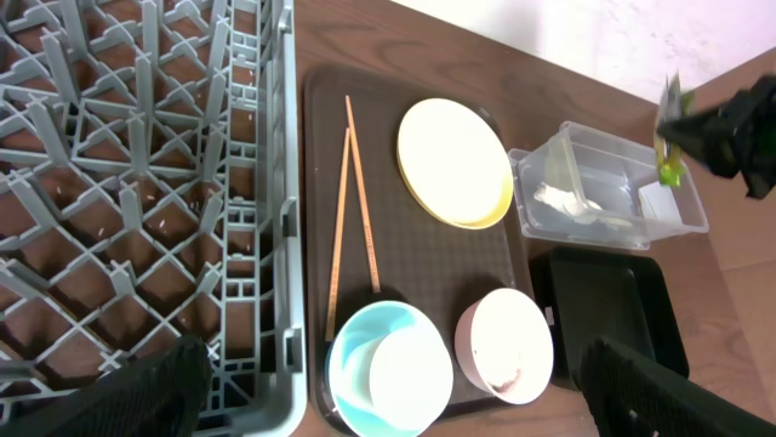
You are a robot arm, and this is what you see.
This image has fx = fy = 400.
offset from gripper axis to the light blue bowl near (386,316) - left 4 millimetres, then down 170 millimetres
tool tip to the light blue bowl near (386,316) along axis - 218 millimetres
